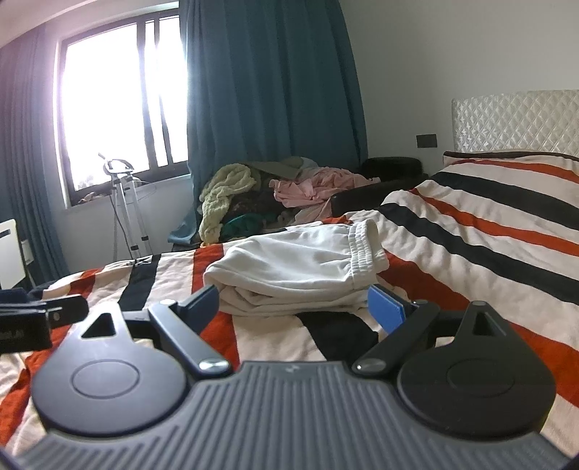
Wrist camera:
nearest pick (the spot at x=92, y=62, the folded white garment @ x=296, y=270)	folded white garment @ x=296, y=270
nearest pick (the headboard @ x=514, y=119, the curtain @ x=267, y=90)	headboard
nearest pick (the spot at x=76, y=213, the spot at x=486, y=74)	spot at x=486, y=74
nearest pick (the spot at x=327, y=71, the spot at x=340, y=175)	spot at x=340, y=175
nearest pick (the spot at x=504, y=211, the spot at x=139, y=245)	spot at x=504, y=211
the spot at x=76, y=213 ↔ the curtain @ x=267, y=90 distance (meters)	1.72
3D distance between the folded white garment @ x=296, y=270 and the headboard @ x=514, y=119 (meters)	1.17
